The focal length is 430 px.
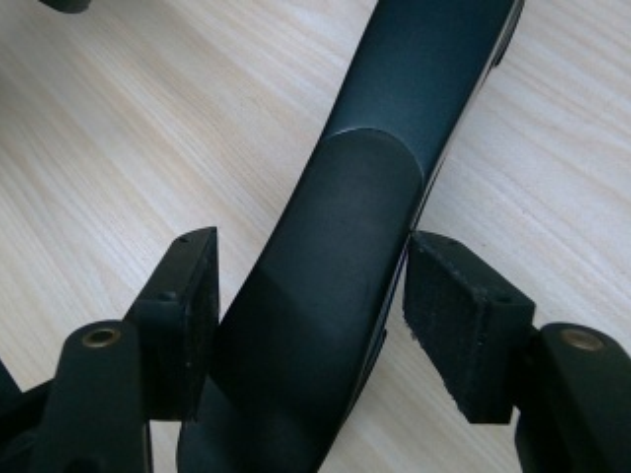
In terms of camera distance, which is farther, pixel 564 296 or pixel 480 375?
pixel 564 296

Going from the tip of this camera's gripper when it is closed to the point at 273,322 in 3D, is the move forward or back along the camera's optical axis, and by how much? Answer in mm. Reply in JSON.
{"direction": "back", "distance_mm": 29}

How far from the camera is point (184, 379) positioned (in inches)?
2.77

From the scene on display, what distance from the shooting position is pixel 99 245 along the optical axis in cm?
20.4

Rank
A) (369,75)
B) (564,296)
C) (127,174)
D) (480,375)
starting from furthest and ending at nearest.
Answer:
(127,174) → (564,296) → (369,75) → (480,375)

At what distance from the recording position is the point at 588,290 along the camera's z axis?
0.180 meters

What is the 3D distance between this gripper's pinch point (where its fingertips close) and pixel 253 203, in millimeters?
94

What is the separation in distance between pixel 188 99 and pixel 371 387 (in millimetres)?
163

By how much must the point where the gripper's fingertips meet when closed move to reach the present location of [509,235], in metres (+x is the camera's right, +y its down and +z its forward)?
(0.082, -0.007, 0.074)

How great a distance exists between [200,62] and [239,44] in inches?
0.88

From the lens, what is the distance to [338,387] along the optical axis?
82 mm

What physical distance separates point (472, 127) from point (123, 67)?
179 millimetres

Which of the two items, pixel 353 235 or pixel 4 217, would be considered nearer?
pixel 353 235

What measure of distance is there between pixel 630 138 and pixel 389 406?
149 mm

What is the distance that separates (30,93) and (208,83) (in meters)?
0.105

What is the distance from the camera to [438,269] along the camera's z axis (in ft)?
0.287

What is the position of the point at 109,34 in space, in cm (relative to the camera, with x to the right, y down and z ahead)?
(-11.4, -11.2, 22.7)

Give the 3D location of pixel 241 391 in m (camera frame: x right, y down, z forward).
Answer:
(-0.014, 0.030, 0.081)

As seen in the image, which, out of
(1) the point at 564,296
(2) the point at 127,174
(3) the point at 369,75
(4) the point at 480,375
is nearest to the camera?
(4) the point at 480,375

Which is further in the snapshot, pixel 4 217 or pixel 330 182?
pixel 4 217

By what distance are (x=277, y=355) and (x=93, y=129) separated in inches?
7.52

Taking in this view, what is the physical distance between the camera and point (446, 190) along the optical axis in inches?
7.57

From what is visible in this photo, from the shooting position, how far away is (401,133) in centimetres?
9.2

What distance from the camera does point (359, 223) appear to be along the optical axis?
8.8cm

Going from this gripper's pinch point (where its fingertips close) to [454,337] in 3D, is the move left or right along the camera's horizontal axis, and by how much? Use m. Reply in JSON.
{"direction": "right", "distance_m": 0.027}

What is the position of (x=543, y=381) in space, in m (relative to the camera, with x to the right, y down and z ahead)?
(0.034, 0.022, 0.068)

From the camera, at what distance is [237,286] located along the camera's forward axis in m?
0.193
